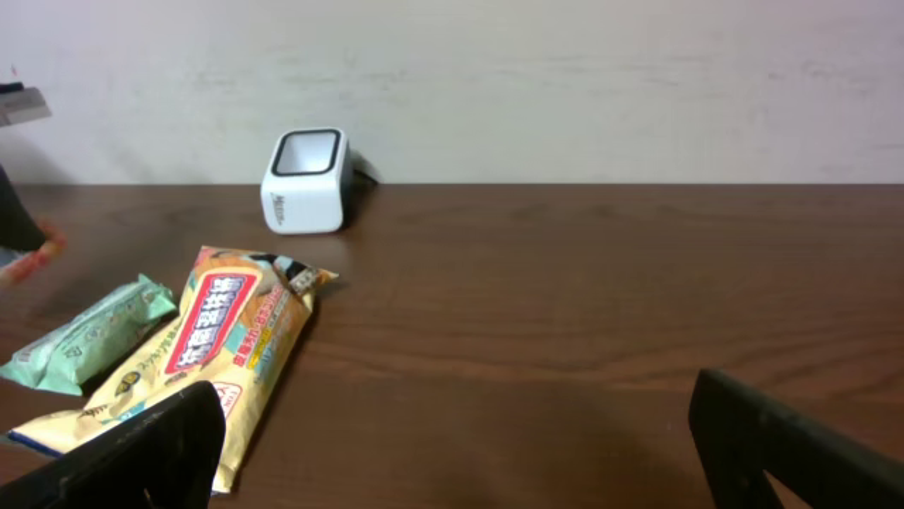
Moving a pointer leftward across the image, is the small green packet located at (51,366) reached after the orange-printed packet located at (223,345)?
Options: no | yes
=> yes
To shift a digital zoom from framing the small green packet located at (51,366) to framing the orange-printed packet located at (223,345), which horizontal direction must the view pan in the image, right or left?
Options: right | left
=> right
